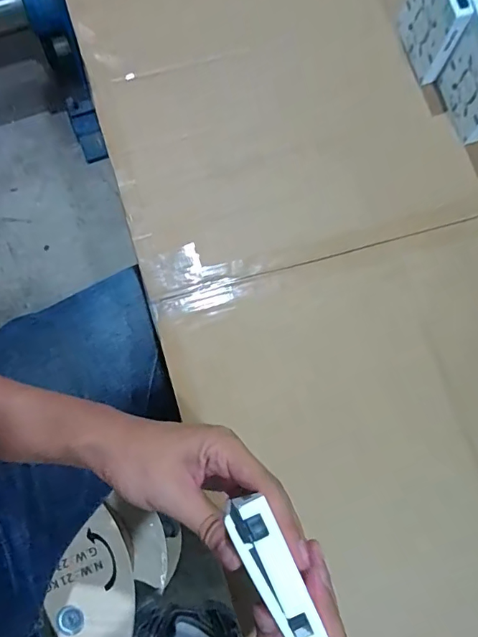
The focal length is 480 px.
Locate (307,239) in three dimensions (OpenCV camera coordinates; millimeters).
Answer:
(73, -81, 540)

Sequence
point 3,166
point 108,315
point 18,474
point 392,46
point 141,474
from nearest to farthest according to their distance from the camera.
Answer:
point 141,474
point 18,474
point 108,315
point 392,46
point 3,166

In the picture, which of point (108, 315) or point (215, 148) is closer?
point (108, 315)

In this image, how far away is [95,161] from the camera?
1.415 meters

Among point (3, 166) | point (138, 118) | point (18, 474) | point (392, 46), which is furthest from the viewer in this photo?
point (3, 166)

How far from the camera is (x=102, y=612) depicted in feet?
1.534

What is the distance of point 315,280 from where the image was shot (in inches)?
20.63

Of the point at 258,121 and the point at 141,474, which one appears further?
the point at 258,121

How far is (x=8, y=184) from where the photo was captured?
4.485ft

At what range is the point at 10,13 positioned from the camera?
4.190 feet

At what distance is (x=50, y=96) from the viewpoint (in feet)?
4.789

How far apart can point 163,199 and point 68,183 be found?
94.6 centimetres

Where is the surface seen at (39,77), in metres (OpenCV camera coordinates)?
(-0.576, -0.678, 1.484)

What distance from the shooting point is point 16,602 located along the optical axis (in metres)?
0.373

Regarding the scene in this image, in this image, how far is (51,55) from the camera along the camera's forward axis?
4.730 ft

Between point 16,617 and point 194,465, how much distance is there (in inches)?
9.07

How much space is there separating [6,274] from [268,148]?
985mm

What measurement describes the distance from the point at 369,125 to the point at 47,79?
3.941 ft

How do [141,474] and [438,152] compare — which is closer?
[141,474]

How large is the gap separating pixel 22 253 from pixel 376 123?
1048 millimetres

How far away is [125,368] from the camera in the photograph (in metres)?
0.487

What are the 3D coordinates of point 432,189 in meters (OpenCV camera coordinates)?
(0.215, -0.138, 0.574)

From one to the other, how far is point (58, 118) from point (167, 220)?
1.104 metres
